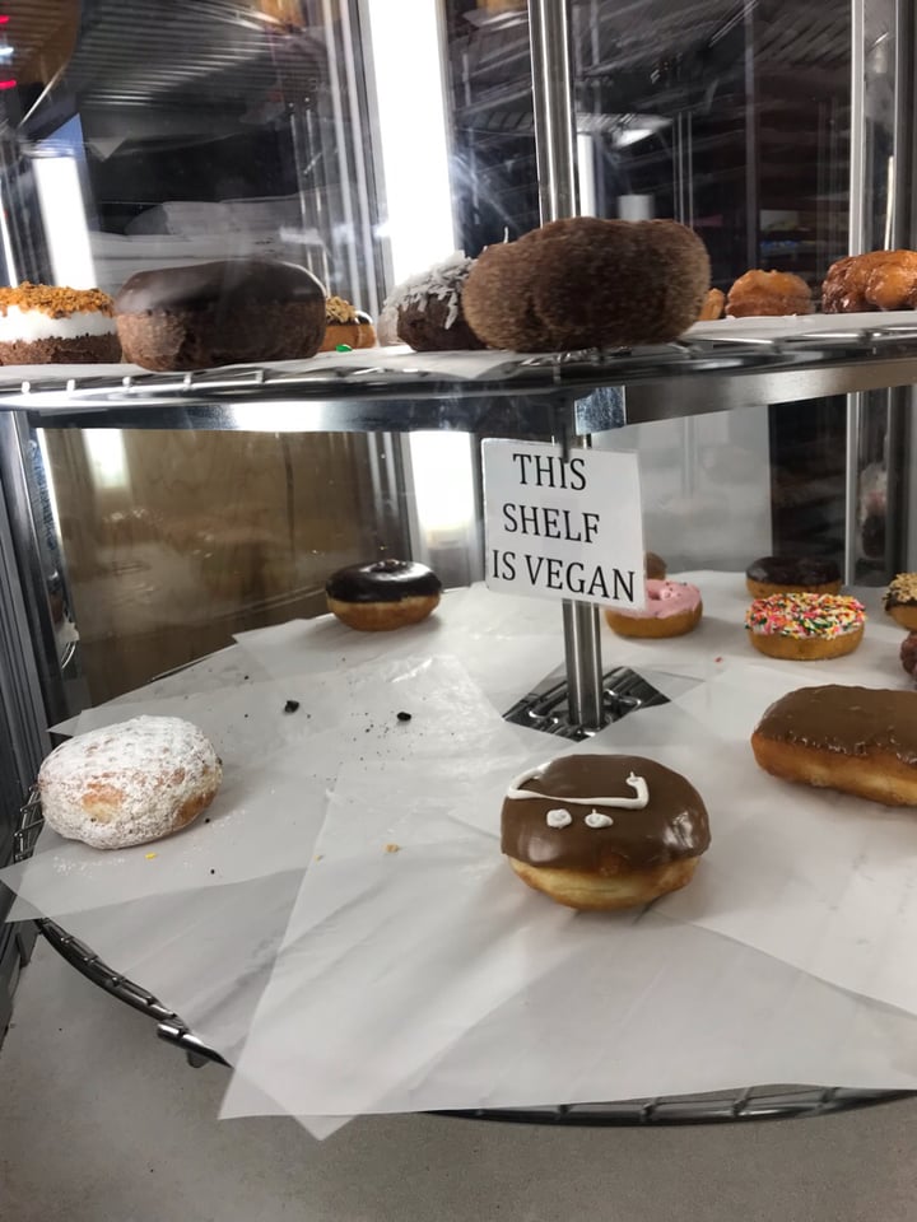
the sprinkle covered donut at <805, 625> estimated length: 8.7 cm
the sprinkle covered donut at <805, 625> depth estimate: 100.1 cm
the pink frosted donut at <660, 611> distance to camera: 107.8 cm
